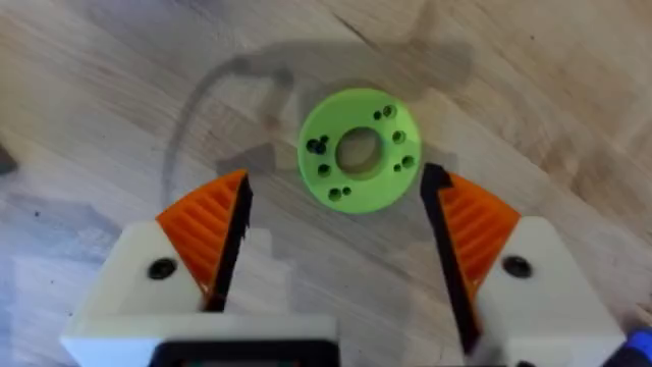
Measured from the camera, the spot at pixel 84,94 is 9.9 inches away.
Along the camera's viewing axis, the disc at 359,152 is 10.8 inches out.
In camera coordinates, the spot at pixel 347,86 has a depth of 10.6 inches.
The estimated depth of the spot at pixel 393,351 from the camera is 12.6 inches.
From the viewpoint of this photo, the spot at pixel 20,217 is 10.3 inches away.
